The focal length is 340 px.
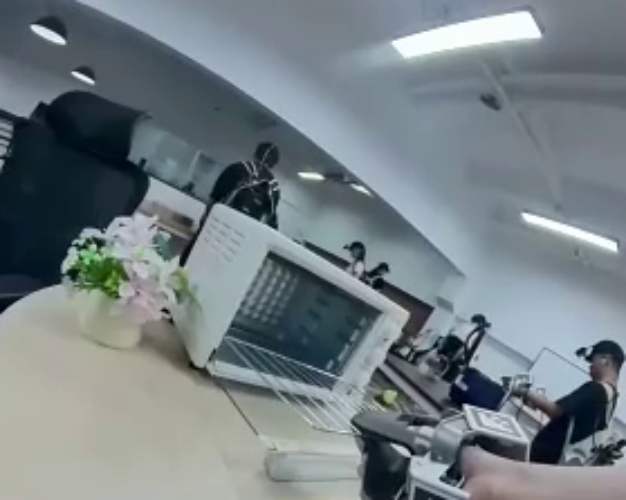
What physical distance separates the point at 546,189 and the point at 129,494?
17.655 feet

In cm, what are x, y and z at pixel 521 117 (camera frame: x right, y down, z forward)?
(229.2, -156.9, 359.3)

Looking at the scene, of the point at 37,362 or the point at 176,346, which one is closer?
the point at 37,362

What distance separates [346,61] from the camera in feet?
13.393

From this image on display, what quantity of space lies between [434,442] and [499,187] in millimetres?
5673

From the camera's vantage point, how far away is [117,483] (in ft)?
0.760

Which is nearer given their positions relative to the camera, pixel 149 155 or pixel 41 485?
pixel 41 485

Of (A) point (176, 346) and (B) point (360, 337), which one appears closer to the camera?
(A) point (176, 346)

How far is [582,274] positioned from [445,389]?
4.142 m

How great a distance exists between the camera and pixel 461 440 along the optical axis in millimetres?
280

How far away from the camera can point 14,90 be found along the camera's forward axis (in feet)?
10.535

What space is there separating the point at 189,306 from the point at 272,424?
266 millimetres

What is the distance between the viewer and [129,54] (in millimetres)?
3715

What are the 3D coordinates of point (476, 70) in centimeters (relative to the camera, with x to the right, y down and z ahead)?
(171.8, -197.0, 347.4)

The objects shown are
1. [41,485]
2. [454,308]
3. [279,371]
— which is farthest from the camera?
[454,308]

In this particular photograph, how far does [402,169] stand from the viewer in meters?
4.919

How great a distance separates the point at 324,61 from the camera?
3.993 m

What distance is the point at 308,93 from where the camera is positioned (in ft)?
13.253

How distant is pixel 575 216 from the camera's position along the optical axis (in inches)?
166.92

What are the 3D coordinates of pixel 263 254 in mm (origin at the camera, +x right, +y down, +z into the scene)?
(-76, 6, 530)

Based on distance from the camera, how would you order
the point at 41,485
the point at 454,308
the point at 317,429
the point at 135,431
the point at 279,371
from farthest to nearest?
the point at 454,308 → the point at 279,371 → the point at 317,429 → the point at 135,431 → the point at 41,485

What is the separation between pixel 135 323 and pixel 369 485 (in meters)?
0.402

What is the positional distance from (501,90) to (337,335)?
10.725ft
